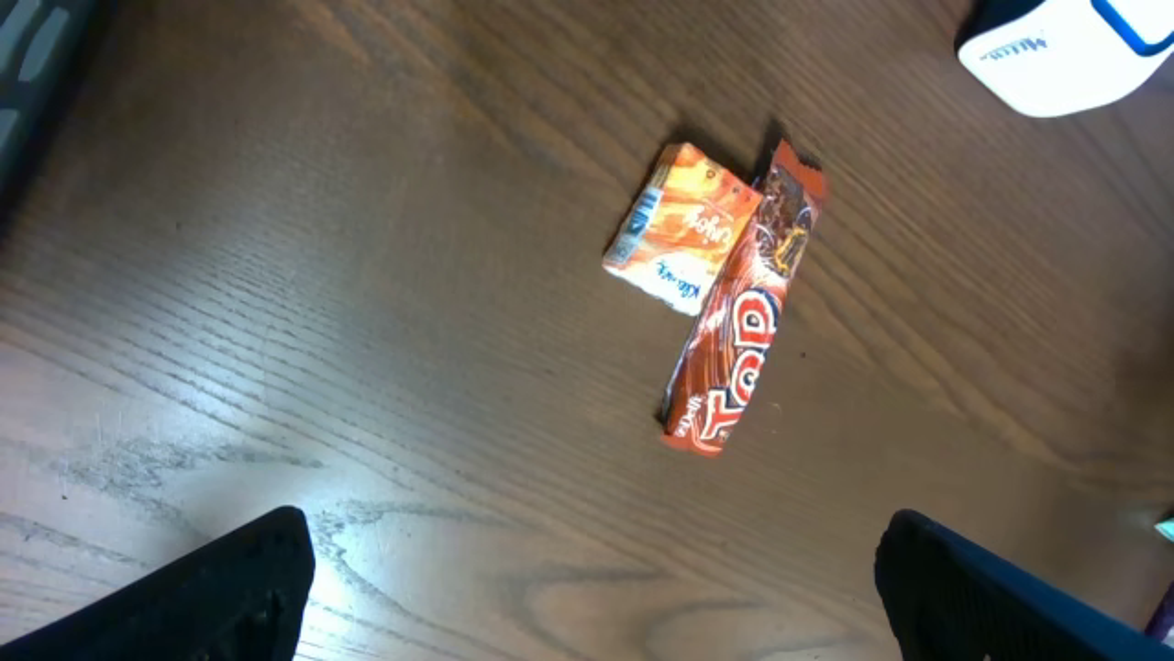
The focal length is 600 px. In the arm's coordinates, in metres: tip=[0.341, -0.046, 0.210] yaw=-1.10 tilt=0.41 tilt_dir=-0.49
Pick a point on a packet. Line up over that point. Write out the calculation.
Packet: pixel (723, 357)
Going straight down, the gripper lands at: (440, 306)
Gap right in the image: about 0.147 m
Gap up in the image: about -0.031 m
Image right, in the arm's axes = (cos(yaw), sin(yaw)) = (cos(-1.10), sin(-1.10)) = (0.454, -0.891)
Image up, in the arm's axes = (-sin(yaw), cos(yaw)) = (0.891, 0.454)
Move = gap right * image right + gap up * image up = 0.147 * (0.454, -0.891) + (-0.031) * (0.891, 0.454) = (0.039, -0.145) m
New position = tip + move = (0.341, -0.046) + (0.039, -0.145) = (0.380, -0.191) m
Distance to move = sqrt(0.039^2 + (-0.145)^2) = 0.150 m
Lined up before moving (within 0.02 m)? 0.150 >= 0.02, so no
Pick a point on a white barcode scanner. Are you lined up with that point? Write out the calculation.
White barcode scanner: pixel (1061, 54)
Going straight down, the gripper lands at: (440, 306)
Gap right in the image: about 0.326 m
Gap up in the image: about 0.133 m
Image right, in the arm's axes = (cos(yaw), sin(yaw)) = (cos(-1.10), sin(-1.10)) = (0.454, -0.891)
Image up, in the arm's axes = (-sin(yaw), cos(yaw)) = (0.891, 0.454)
Move = gap right * image right + gap up * image up = 0.326 * (0.454, -0.891) + 0.133 * (0.891, 0.454) = (0.267, -0.230) m
New position = tip + move = (0.341, -0.046) + (0.267, -0.230) = (0.608, -0.276) m
Distance to move = sqrt(0.267^2 + (-0.230)^2) = 0.352 m
Lined up (within 0.02 m)? 0.352 >= 0.02, so no
